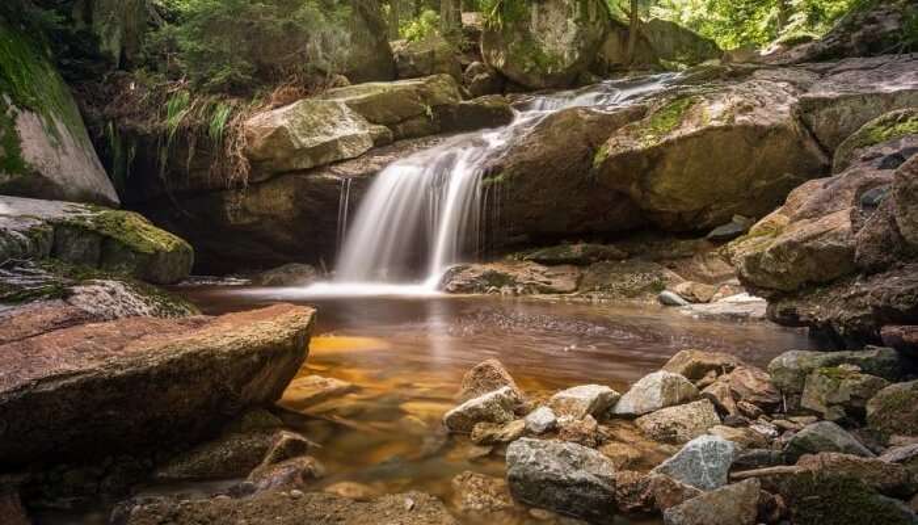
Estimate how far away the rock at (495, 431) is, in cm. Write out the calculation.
Endpoints: (470, 434), (526, 430)
True size ≈ 31.0 cm
Apparent size = √((526 - 470)² + (434 - 430)²) = 56 px
Focal length ≈ 590 px
Depth = focal length · true size / apparent size = 590 · 31.0 / 56 = 326.6 cm
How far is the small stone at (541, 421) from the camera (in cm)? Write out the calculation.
Endpoints: (526, 429), (554, 412)
True size ≈ 18.2 cm
Apparent size = √((554 - 526)² + (429 - 412)²) = 33 px
Depth = focal length · true size / apparent size = 590 · 18.2 / 33 = 325.4 cm
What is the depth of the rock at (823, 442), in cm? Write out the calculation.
Endpoints: (786, 457), (873, 453)
True size ≈ 39.0 cm
Apparent size = √((873 - 786)² + (457 - 453)²) = 87 px
Depth = focal length · true size / apparent size = 590 · 39.0 / 87 = 264.5 cm
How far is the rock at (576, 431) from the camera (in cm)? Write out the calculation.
Endpoints: (557, 433), (600, 433)
True size ≈ 23.1 cm
Apparent size = 600 - 557 = 43 px
Depth = focal length · true size / apparent size = 590 · 23.1 / 43 = 317.0 cm
